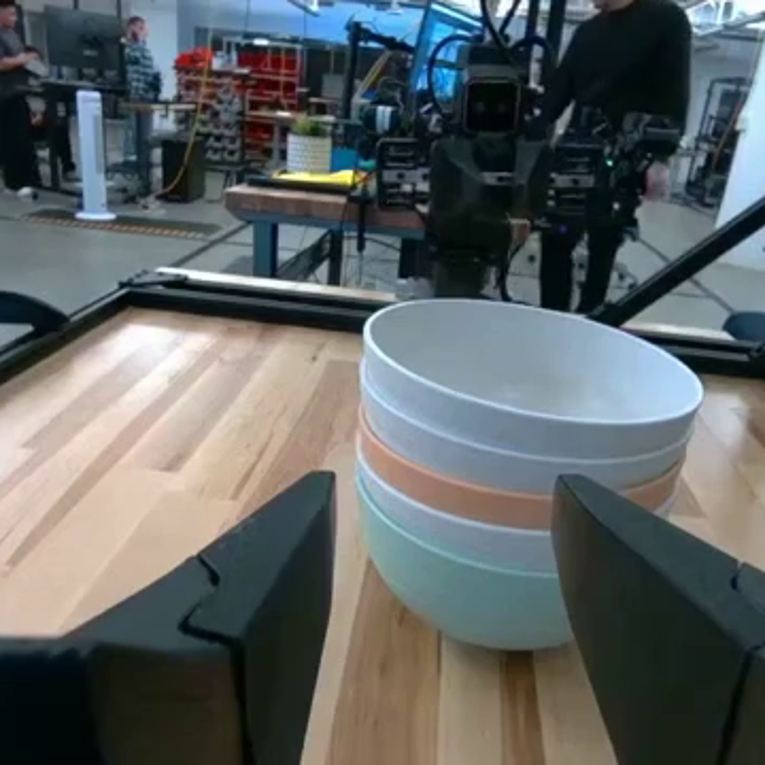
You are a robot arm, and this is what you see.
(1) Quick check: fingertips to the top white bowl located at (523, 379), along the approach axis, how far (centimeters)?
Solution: 25.0 cm.
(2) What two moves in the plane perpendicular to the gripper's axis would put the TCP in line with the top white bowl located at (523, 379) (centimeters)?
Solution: Right 5.8 cm, then down 6.5 cm.
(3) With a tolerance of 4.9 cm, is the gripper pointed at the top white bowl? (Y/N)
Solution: N
